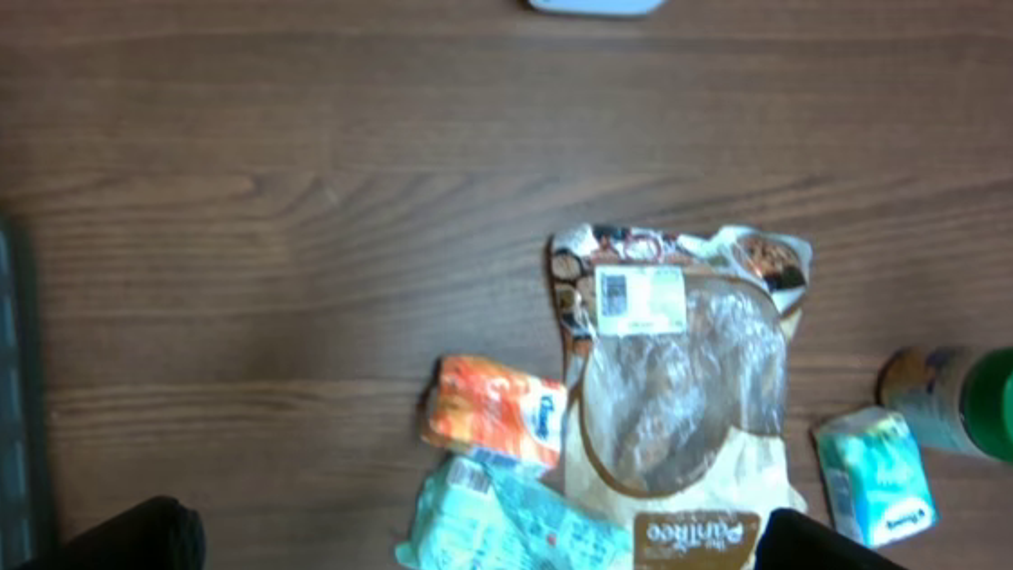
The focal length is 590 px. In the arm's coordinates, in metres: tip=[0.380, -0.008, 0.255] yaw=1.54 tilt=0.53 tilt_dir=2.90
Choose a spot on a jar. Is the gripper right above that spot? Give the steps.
Jar: pixel (968, 394)
Spot straight below the gripper: (419, 407)
Offset right in the image ≈ 0.303 m
Offset up in the image ≈ 0.013 m
Image right, in the arm's axes = (cos(yaw), sin(yaw)) = (cos(1.54), sin(1.54)) = (0.031, 1.000)
Image up, in the arm's axes = (-sin(yaw), cos(yaw)) = (-1.000, 0.031)
Move = offset right × image right + offset up × image up = 0.303 × (0.031, 1.000) + 0.013 × (-1.000, 0.031) = (-0.004, 0.303) m
Goal = tip + move = (0.380, -0.008) + (-0.004, 0.303) = (0.376, 0.295) m
Distance to move = √((-0.004)² + 0.303²) = 0.303 m
Lined up (within 0.02 m)? 0.303 ≥ 0.02, so no
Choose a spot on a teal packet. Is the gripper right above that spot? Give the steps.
Teal packet: pixel (499, 534)
Spot straight below the gripper: (419, 407)
Offset right in the image ≈ 0.046 m
Offset up in the image ≈ -0.072 m
Image right, in the arm's axes = (cos(yaw), sin(yaw)) = (cos(1.54), sin(1.54)) = (0.031, 1.000)
Image up, in the arm's axes = (-sin(yaw), cos(yaw)) = (-1.000, 0.031)
Move = offset right × image right + offset up × image up = 0.046 × (0.031, 1.000) + (-0.072) × (-1.000, 0.031) = (0.073, 0.044) m
Goal = tip + move = (0.380, -0.008) + (0.073, 0.044) = (0.453, 0.036) m
Distance to move = √(0.073² + 0.044²) = 0.085 m
Lined up (within 0.02 m)? 0.085 ≥ 0.02, so no
